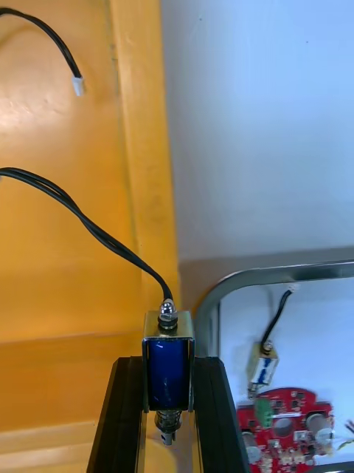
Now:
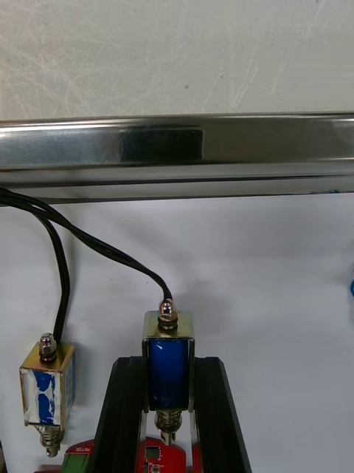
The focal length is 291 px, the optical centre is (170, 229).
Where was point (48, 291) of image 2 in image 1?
[261, 319]
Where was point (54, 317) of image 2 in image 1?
[262, 331]
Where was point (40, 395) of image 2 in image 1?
[262, 370]
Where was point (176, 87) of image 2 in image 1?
[337, 222]
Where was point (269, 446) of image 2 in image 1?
out of view
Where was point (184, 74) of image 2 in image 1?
[341, 216]
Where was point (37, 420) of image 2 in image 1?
[258, 382]
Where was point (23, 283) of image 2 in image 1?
[250, 316]
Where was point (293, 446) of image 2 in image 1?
out of view
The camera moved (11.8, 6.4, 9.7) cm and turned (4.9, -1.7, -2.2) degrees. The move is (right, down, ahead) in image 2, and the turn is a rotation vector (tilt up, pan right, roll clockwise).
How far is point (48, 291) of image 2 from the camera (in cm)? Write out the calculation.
Same point in image 1: (261, 319)
Lens distortion: small
Without the rotation = (261, 319) rotated by (-4.9, 1.7, 2.2) degrees = (269, 352)
Shift in x = 269 - 48 = 221 px
Pixels from centre = 269 - 170 = 99 px
Depth = (focal length · move right - pixels from centre · move ahead) / shift = (291 · 11.8 - 99 · 9.7) / 221 = (3433.8 - 960.3) / 221 = 2473.5 / 221 = 11.2 cm
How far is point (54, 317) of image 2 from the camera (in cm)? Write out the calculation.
Same point in image 1: (262, 331)
Lens distortion: small
Without the rotation = (262, 331) rotated by (-4.9, 1.7, 2.2) degrees = (270, 365)
Shift in x = 270 - 54 = 216 px
Pixels from centre = 270 - 170 = 100 px
Depth = (focal length · move right - pixels from centre · move ahead) / shift = (291 · 11.8 - 100 · 9.7) / 216 = (3433.8 - 970) / 216 = 2463.8 / 216 = 11.4 cm
